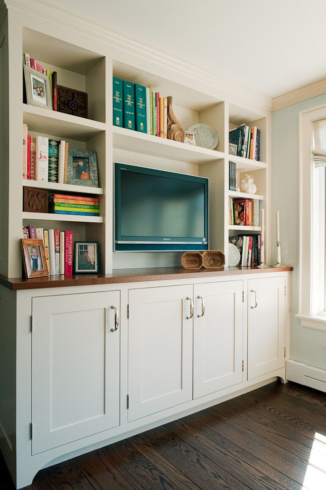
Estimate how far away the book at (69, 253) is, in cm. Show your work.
Opposite edges: (68, 230), (68, 276)
Actual size ~ 27.6 cm
Apparent size = 276 - 230 = 46 px
Focal length ~ 340 px
Distance from the camera = focal length * actual size / apparent size = 340 * 27.6 / 46 = 204.0 cm
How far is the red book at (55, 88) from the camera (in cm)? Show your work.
Opposite edges: (54, 71), (55, 111)
Actual size ~ 23.5 cm
Apparent size = sqrt((55 - 54)**2 + (111 - 71)**2) = 40 px
Distance from the camera = focal length * actual size / apparent size = 340 * 23.5 / 40 = 199.8 cm
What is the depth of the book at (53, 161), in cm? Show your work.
Opposite edges: (54, 139), (53, 182)
Actual size ~ 25.1 cm
Apparent size = sqrt((54 - 53)**2 + (182 - 139)**2) = 43 px
Distance from the camera = focal length * actual size / apparent size = 340 * 25.1 / 43 = 198.5 cm
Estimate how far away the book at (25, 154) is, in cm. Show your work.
Opposite edges: (25, 124), (24, 178)
Actual size ~ 30.4 cm
Apparent size = sqrt((25 - 24)**2 + (178 - 124)**2) = 54 px
Distance from the camera = focal length * actual size / apparent size = 340 * 30.4 / 54 = 191.4 cm
